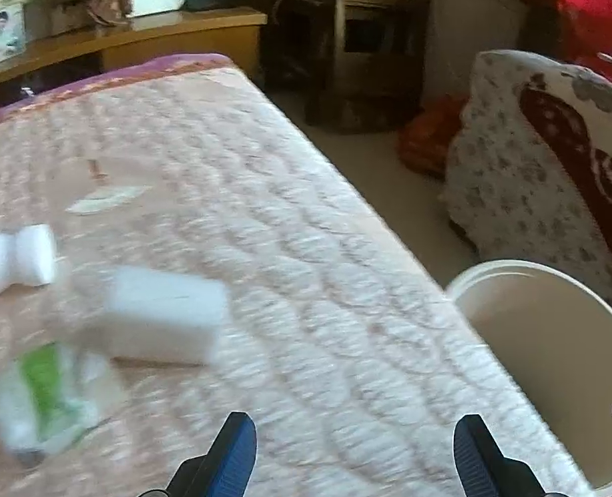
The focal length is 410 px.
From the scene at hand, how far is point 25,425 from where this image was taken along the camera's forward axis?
0.151 meters

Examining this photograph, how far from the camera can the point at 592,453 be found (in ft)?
1.122

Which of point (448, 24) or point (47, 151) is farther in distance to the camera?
point (448, 24)

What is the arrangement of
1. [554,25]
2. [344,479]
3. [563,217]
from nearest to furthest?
[344,479] → [563,217] → [554,25]

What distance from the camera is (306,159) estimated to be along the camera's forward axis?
0.369 meters

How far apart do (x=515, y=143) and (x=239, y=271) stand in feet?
2.312

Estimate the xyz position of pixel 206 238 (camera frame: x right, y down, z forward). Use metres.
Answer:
(-0.068, -0.008, 0.279)

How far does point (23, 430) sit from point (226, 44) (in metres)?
1.367

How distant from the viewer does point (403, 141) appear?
1.278 m

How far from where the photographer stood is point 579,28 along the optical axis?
70.6 cm

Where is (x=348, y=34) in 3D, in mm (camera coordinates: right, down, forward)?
(121, -752, 1290)

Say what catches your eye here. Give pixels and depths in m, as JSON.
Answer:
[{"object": "green wrapper", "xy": [43, 402], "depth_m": 0.160}]

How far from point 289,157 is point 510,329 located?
0.334 meters

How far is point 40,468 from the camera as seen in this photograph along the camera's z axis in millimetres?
150

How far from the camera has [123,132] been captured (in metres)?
0.408

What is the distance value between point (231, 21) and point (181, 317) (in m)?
1.319

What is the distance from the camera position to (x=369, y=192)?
1.161 m

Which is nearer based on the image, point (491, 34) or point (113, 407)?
point (113, 407)
